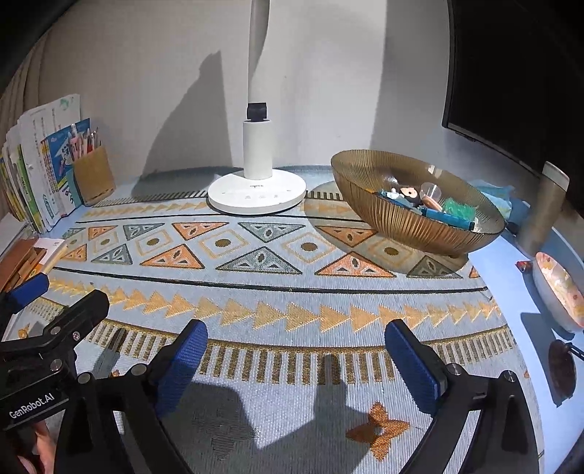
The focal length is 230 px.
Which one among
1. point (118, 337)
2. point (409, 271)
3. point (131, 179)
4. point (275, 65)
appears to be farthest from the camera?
point (131, 179)

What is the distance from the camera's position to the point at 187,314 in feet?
0.573

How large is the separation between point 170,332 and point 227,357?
0.056 m

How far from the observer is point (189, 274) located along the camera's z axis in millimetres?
212

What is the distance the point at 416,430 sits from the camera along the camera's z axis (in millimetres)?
104

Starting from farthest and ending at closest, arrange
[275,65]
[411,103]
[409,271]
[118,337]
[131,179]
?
1. [131,179]
2. [411,103]
3. [275,65]
4. [409,271]
5. [118,337]

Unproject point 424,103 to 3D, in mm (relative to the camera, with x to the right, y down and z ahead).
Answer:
(254, -302, 306)

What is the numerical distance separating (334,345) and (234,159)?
0.395m

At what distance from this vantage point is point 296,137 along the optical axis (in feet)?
1.251

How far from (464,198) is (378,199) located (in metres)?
0.250

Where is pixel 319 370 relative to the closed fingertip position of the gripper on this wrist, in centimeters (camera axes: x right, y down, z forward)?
(1.6, 4.3, 1.6)

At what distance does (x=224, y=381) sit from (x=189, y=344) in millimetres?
66

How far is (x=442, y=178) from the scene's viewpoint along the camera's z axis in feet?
1.086

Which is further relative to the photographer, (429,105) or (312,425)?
(429,105)

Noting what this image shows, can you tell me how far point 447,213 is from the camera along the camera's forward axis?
0.783 ft

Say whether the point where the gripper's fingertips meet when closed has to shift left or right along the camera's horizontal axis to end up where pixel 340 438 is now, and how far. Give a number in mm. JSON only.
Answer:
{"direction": "right", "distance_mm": 28}

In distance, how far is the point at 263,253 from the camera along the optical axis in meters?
0.241

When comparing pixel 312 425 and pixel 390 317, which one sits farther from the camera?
pixel 390 317

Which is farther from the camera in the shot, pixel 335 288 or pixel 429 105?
pixel 429 105

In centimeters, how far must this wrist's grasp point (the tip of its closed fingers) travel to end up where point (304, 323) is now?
5.0

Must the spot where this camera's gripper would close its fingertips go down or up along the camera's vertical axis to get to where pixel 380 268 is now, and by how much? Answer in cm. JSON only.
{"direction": "up", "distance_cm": 2.6}

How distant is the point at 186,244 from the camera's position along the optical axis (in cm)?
24.8

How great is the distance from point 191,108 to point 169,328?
40.4 cm

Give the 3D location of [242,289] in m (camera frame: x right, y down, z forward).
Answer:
(-0.047, 0.028, 0.201)

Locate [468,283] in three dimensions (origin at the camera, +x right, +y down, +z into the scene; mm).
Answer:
(211, 31, 213)

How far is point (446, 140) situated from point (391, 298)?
1.291 feet

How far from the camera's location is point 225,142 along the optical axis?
0.388 m
